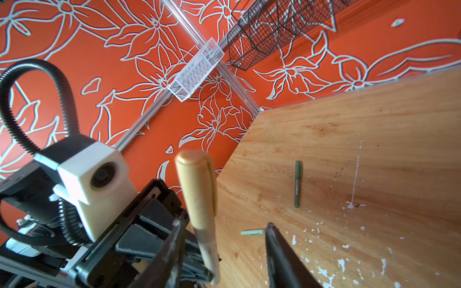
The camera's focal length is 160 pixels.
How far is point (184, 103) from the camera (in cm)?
78.4
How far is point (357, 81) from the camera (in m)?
0.53
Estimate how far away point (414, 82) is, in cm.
40.7
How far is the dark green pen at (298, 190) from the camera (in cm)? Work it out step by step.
Real size: about 13.3 cm
Endpoints: (298, 207), (299, 160)
Apparent size = sqrt((299 - 298)^2 + (207 - 160)^2) = 47 px
Distance from the camera = focal length * real size / apparent size = 160 * 13.3 / 47 = 45.3 cm
